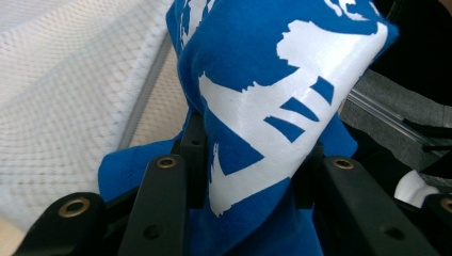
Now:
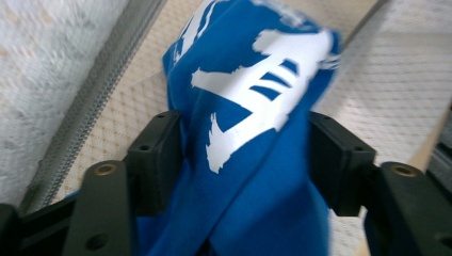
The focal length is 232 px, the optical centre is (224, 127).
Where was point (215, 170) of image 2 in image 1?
moved
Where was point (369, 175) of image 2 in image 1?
on the gripper
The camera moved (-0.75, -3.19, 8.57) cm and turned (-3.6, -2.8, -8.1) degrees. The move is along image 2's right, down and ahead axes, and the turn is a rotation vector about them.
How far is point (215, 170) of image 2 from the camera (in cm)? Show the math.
In image 1: it moved, so can't triangulate
Depth by eye: about 7.2 cm
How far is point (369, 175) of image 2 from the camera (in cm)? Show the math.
In image 1: it moves with the camera, so can't triangulate
Depth by eye: about 7.2 cm
